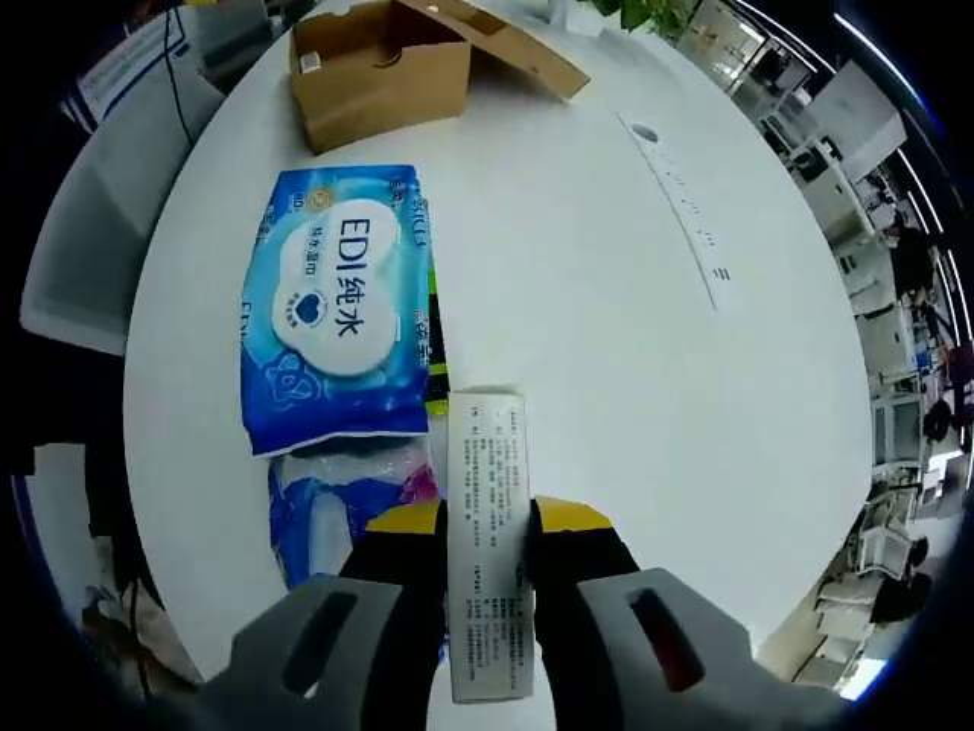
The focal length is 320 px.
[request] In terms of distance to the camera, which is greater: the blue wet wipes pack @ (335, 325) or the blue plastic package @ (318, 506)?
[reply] the blue wet wipes pack
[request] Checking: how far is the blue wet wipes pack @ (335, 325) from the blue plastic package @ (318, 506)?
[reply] 0.091 meters
